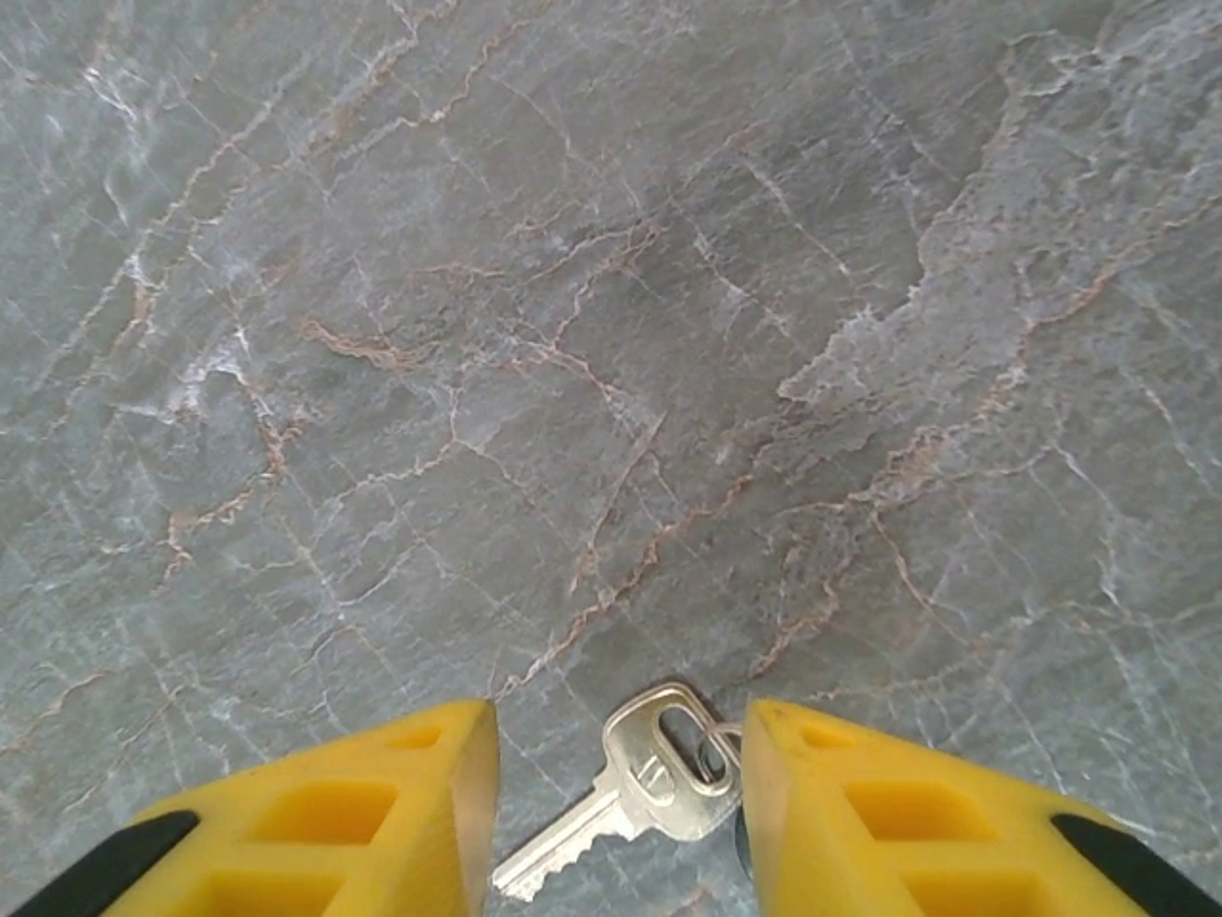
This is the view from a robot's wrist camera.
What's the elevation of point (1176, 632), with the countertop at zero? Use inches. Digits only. 0.0
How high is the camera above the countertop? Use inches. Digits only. 5.1
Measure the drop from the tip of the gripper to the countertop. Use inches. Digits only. 1.5
